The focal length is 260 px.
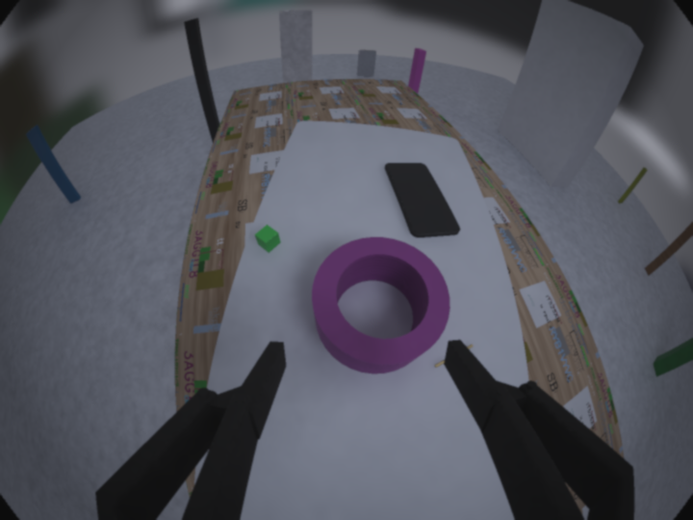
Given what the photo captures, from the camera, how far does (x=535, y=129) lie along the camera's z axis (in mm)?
1574

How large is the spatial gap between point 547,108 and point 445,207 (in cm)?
213.1

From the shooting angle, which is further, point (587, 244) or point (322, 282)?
point (587, 244)

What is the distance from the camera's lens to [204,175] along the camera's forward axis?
355 mm

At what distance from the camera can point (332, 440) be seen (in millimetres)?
179

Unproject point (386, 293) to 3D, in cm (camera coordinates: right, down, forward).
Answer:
(4.0, 3.4, 25.9)

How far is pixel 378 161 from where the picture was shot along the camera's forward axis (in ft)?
1.259

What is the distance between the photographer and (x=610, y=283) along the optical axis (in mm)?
1105

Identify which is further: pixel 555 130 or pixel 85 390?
pixel 555 130

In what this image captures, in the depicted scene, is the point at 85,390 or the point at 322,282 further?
the point at 85,390

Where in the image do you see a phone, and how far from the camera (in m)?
[421, 200], 0.326 m

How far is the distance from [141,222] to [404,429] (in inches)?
64.50

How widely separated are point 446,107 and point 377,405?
2.780 metres

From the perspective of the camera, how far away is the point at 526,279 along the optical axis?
27.7 centimetres

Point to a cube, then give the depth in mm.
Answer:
(268,238), 266 mm

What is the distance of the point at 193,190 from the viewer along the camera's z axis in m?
1.327

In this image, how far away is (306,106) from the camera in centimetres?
49.8

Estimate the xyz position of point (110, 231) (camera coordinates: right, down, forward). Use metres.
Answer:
(-1.468, -0.176, 1.136)

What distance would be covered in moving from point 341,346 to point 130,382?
44.31 inches
